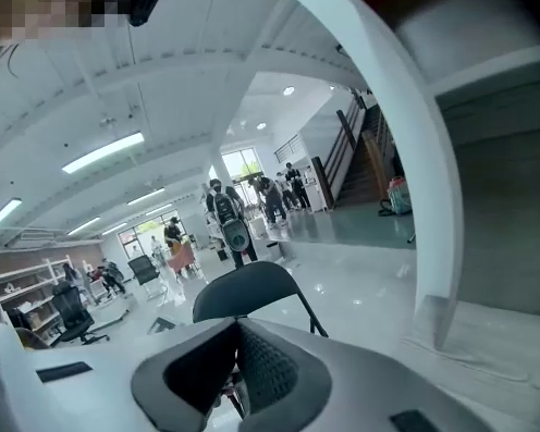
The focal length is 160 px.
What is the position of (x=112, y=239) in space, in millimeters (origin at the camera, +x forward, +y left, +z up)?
(3117, 4123, -534)

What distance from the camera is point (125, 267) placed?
3.16 meters

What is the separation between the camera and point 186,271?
10.571 ft

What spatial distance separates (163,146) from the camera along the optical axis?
277.2 cm

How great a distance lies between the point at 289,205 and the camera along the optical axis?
4805 mm

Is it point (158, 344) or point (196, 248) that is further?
point (196, 248)

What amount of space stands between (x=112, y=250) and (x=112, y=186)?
1.82 m

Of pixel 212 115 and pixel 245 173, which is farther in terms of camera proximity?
pixel 245 173

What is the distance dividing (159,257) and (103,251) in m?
1.80

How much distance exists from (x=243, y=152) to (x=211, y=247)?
8.872ft

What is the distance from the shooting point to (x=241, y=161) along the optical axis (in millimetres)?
4312

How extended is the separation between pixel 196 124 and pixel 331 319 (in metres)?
3.49

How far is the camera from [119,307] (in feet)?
6.76

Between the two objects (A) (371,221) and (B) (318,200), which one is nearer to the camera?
(A) (371,221)

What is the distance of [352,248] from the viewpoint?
173.0cm

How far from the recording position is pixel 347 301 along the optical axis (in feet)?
4.31

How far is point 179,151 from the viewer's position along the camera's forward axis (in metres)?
2.97

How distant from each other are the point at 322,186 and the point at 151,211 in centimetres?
433.8

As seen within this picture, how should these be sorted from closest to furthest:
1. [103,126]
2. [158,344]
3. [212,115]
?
1. [158,344]
2. [103,126]
3. [212,115]

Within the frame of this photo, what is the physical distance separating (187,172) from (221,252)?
7.704 ft

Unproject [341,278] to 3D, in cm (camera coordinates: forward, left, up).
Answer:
(169.3, -79.5, -65.3)

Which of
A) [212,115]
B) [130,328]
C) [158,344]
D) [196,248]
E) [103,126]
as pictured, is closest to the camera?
[158,344]

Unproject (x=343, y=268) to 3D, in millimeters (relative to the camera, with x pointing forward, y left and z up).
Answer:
(1867, -889, -598)
